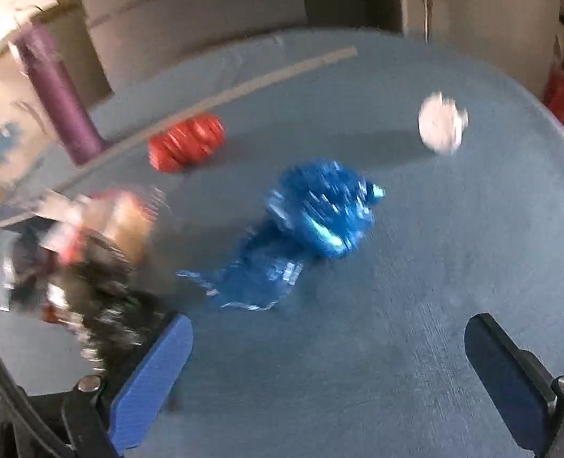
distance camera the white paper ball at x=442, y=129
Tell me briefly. 26.4cm, roughly.
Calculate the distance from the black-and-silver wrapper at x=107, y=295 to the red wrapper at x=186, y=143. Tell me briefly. Looks like 17.9cm.
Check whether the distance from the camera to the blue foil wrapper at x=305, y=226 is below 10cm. no
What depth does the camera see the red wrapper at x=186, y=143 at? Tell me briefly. It's roughly 32.9cm from the lens.
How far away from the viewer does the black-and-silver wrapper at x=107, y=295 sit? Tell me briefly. The camera is 22.1cm from the black-and-silver wrapper at x=107, y=295.
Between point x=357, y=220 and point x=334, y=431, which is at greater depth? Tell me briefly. The more distant is point x=357, y=220.
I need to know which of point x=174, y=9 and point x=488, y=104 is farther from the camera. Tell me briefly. Probably point x=174, y=9.
